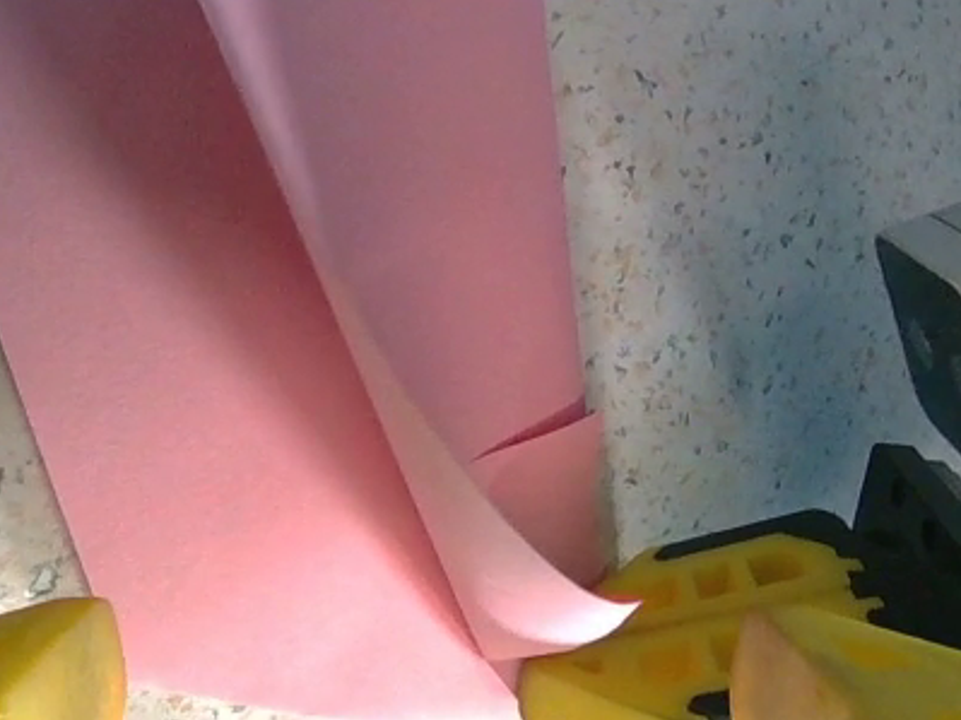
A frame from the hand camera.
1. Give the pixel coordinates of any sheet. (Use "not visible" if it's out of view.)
(196,360)
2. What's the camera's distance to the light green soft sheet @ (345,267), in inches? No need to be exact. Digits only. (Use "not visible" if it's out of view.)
not visible
